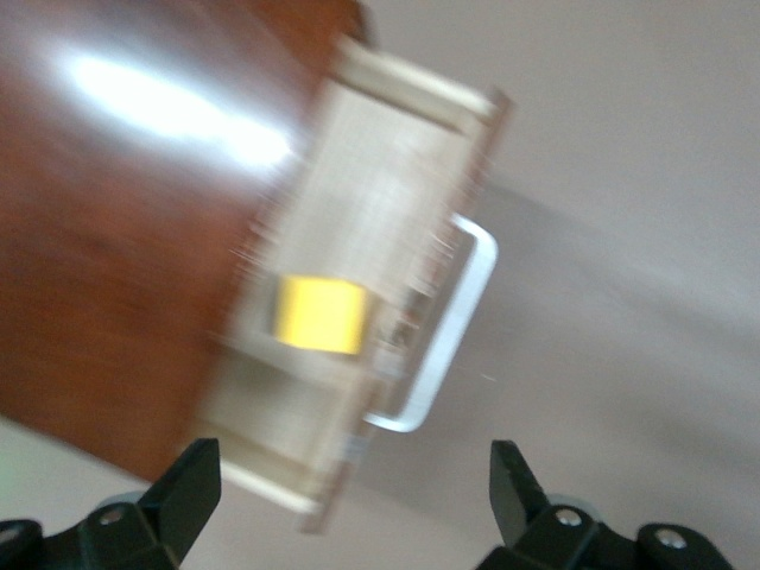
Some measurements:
remaining end effector advance to the block: 7.0 inches
vertical error from the tool axis to the block, wrist view: up: 1.2 inches
the block offset left or right of the gripper: left: 1.4 inches
